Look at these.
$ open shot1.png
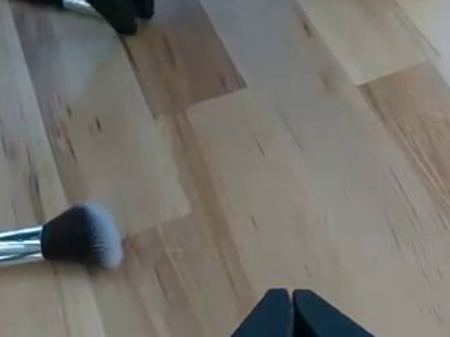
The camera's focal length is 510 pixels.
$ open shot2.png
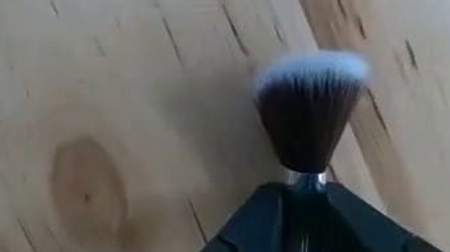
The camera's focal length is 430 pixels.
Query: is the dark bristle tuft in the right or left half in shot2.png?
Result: right
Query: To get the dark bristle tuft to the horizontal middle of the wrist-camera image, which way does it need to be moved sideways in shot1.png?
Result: right
